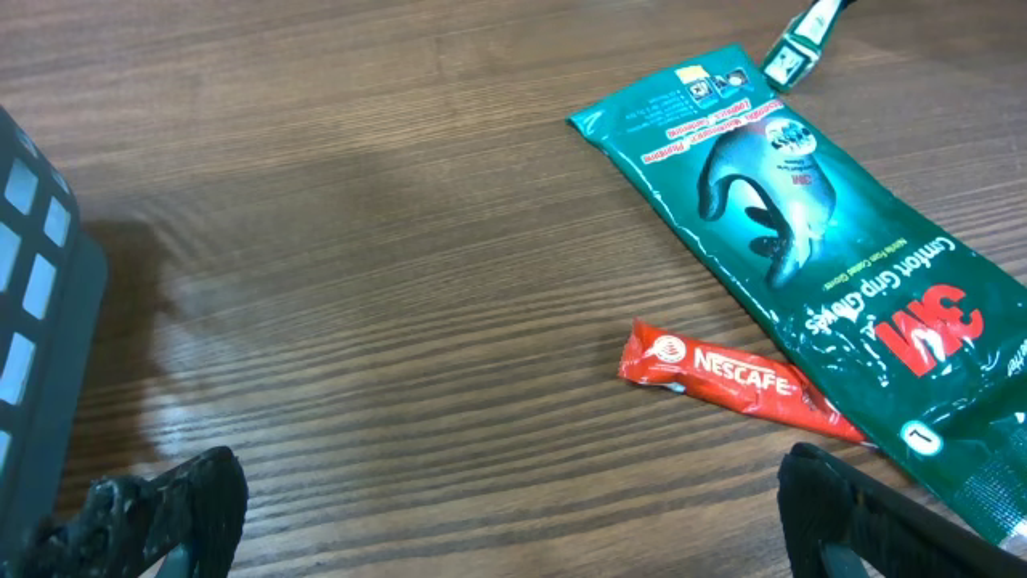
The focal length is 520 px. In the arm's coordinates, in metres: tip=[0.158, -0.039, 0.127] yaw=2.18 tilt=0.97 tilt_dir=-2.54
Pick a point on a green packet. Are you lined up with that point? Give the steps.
Green packet: at (889, 310)
Going straight down, the gripper lands at: (504, 534)
Error right in the picture ≈ 0.193 m
Error up in the picture ≈ 0.103 m
Picture right, in the arm's axes = (cos(yaw), sin(yaw)) = (cos(2.18), sin(2.18)) = (-0.572, 0.820)
Picture up, in the arm's axes = (-sin(yaw), cos(yaw)) = (-0.820, -0.572)
Move = error right × picture right + error up × picture up = 0.193 × (-0.572, 0.820) + 0.103 × (-0.820, -0.572) = (-0.195, 0.099) m
Target = tip + move = (0.158, -0.039) + (-0.195, 0.099) = (-0.037, 0.060) m
Distance to move = √((-0.195)² + 0.099²) = 0.219 m
Lined up (within 0.02 m)? 0.219 ≥ 0.02, so no
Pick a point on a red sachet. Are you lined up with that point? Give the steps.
Red sachet: at (758, 386)
Going straight down, the gripper lands at: (504, 534)
Error right in the picture ≈ 0.118 m
Error up in the picture ≈ 0.064 m
Picture right, in the arm's axes = (cos(yaw), sin(yaw)) = (cos(2.18), sin(2.18)) = (-0.572, 0.820)
Picture up, in the arm's axes = (-sin(yaw), cos(yaw)) = (-0.820, -0.572)
Move = error right × picture right + error up × picture up = 0.118 × (-0.572, 0.820) + 0.064 × (-0.820, -0.572) = (-0.120, 0.060) m
Target = tip + move = (0.158, -0.039) + (-0.120, 0.060) = (0.038, 0.021) m
Distance to move = √((-0.120)² + 0.060²) = 0.134 m
Lined up (within 0.02 m)? 0.134 ≥ 0.02, so no
